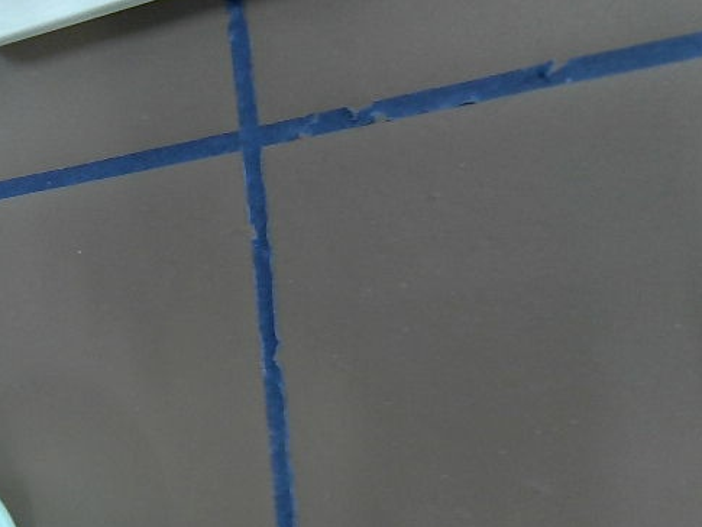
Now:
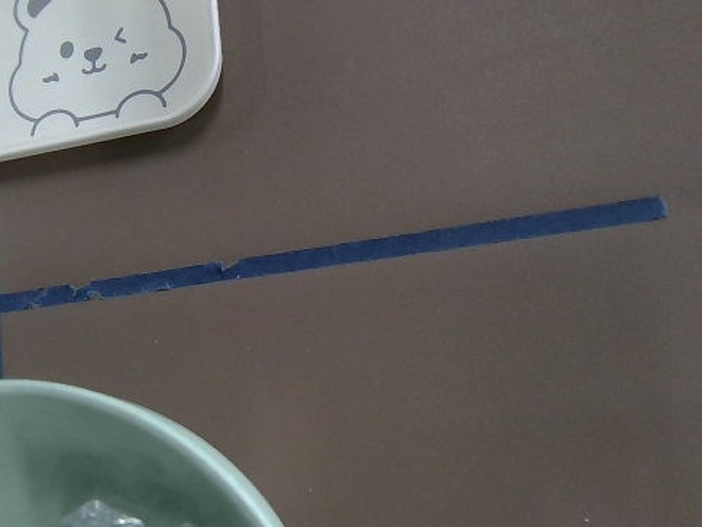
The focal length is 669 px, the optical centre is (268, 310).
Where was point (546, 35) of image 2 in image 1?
out of view
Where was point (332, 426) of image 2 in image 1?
[700, 249]
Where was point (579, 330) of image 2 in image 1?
out of view
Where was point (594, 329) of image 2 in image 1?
out of view
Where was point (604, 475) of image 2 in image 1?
out of view
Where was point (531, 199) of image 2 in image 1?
out of view
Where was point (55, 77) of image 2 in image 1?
out of view
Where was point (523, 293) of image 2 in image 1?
out of view
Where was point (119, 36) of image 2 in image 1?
out of view
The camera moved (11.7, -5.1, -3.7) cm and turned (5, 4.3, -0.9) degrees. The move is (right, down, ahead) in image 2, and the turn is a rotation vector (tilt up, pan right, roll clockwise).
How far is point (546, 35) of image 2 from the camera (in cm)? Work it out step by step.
Match in image 1: out of view, so can't triangulate
Depth by eye ≈ 30.0 cm
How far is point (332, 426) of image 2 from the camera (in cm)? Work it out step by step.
Match in image 1: (700, 249)
Lens distortion: small
With the camera's turn undone = (700, 249) rotated by (-5, -4.3, 0.9) degrees = (631, 315)
Disparity in x = 631 - 332 = 299 px
Pixels from centre = 631 - 268 = 363 px
Depth = (focal length · move right - pixels from centre · move ahead) / disparity = (669 · 11.7 - 363 · (-3.7)) / 299 = (7827.3 - (-1343.1)) / 299 = 9170.4 / 299 = 30.7 cm
